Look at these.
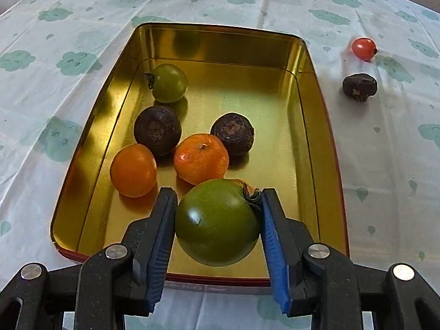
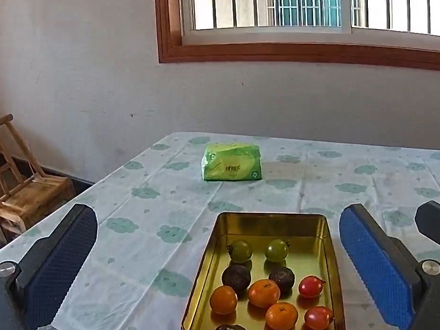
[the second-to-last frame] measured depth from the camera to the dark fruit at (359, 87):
286 millimetres.
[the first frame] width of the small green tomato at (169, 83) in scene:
35 millimetres.
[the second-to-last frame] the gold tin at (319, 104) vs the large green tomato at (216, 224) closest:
The large green tomato.
